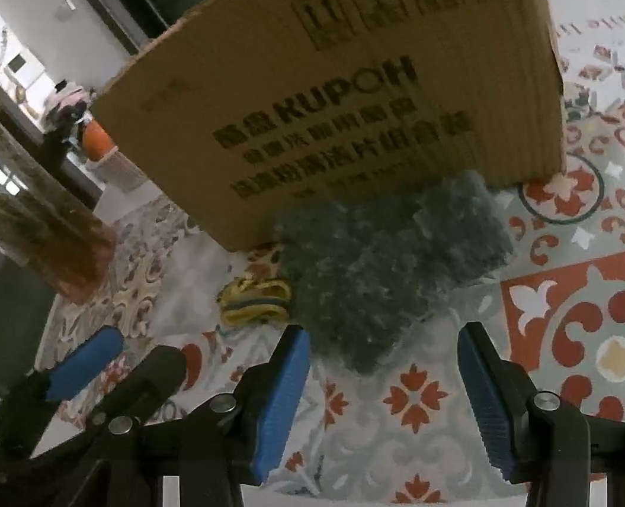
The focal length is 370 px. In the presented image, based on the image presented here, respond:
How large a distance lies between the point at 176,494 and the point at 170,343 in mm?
117

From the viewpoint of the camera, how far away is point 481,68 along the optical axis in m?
0.121

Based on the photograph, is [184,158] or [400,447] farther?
[184,158]

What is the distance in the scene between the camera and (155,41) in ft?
0.441

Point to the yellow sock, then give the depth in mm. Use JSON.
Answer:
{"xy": [252, 298], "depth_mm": 208}

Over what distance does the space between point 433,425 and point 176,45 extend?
7.83 inches

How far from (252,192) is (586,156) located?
19.6cm

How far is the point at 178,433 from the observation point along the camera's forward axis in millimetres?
75

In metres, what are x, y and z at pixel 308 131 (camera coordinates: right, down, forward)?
(-0.003, -0.057, 0.165)

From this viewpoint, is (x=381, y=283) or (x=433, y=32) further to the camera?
(x=381, y=283)

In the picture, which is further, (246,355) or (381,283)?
(246,355)

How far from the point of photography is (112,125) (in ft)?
0.575

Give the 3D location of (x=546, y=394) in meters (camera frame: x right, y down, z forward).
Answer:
(0.054, 0.035, 0.069)

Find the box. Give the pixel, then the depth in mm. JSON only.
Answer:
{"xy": [353, 85], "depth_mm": 140}

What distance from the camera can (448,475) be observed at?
0.410 feet

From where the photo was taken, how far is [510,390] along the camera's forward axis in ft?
0.246

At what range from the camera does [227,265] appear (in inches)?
10.91

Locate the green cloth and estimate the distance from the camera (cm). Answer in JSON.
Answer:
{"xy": [394, 257], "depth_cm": 14.9}

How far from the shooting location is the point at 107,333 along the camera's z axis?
0.186 m

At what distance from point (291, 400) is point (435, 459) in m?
0.082
